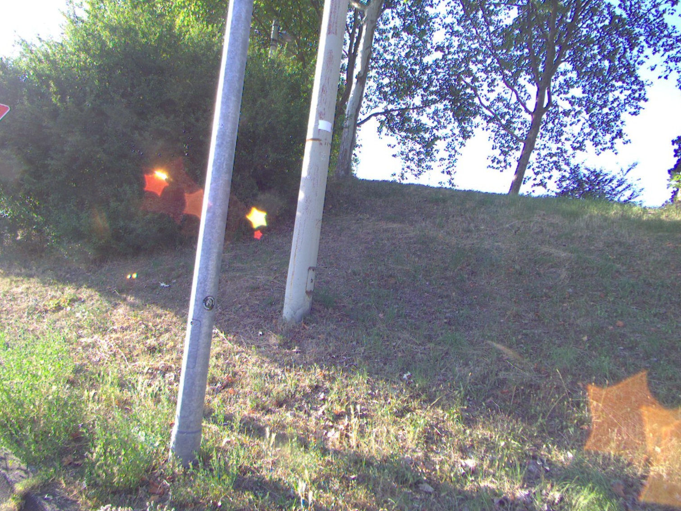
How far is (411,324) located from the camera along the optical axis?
5.61 meters

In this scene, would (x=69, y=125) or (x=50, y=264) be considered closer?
(x=69, y=125)

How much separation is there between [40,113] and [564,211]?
10888 mm

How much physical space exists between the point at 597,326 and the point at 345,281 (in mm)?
3427

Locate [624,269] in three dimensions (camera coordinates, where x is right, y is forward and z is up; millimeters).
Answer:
(4648, 7466, -229)

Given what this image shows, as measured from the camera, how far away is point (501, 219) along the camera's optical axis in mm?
10215

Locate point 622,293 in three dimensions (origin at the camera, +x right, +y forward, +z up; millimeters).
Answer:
(4124, 6638, -542)

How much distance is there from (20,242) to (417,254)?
28.4ft

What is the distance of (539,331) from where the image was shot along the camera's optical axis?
219 inches

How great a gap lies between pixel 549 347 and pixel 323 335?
258 cm

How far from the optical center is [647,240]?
8.57 meters

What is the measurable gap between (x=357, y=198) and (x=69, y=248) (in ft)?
23.3

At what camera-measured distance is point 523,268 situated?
767 cm

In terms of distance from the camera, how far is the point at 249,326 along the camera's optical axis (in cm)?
558

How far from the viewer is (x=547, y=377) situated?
4412 millimetres

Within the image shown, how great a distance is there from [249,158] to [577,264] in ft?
22.1

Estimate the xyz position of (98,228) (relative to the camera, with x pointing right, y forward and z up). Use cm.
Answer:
(-458, 823, 50)

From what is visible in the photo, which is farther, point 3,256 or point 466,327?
point 3,256

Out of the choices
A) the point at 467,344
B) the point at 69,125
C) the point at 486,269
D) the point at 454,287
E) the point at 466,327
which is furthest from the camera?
the point at 69,125

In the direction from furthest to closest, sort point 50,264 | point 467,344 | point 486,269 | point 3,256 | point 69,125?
point 3,256 > point 50,264 > point 69,125 > point 486,269 > point 467,344

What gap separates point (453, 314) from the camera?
6.01m

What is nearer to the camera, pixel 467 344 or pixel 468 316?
pixel 467 344

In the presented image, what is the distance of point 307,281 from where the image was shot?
5.60 m
